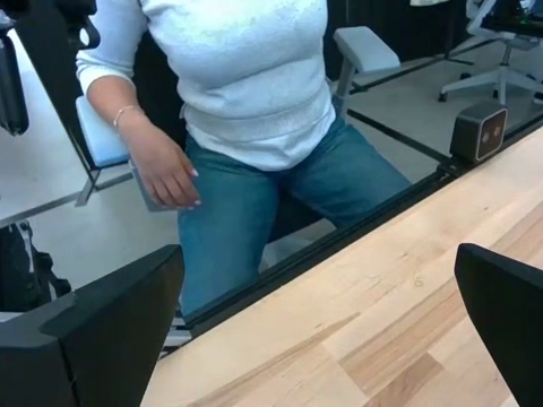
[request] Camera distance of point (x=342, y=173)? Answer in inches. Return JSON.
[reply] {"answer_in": 23.5}
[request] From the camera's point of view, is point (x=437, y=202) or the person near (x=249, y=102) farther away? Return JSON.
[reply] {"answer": "person near (x=249, y=102)"}
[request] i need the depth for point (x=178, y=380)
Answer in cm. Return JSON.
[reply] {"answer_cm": 22.7}
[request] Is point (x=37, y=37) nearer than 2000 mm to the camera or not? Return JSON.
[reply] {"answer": true}
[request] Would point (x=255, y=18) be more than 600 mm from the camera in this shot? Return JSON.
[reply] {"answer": false}
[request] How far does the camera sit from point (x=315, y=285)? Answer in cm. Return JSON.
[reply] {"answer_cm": 26.8}
